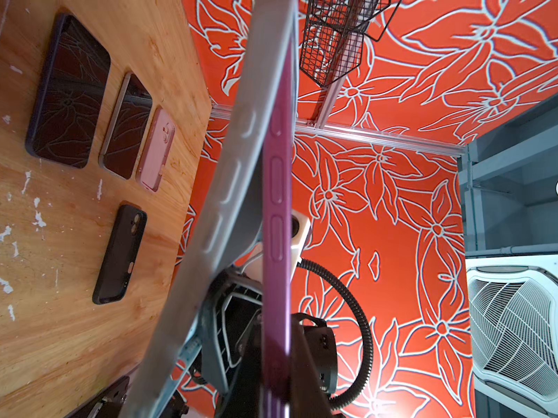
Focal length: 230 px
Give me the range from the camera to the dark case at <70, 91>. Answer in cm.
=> 24.9 cm
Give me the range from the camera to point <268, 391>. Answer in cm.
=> 6.9 cm
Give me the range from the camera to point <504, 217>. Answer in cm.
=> 249.6 cm
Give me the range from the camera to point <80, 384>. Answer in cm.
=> 35.0 cm
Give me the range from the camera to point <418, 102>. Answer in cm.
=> 71.6 cm
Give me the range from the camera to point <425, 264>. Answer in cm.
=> 81.0 cm
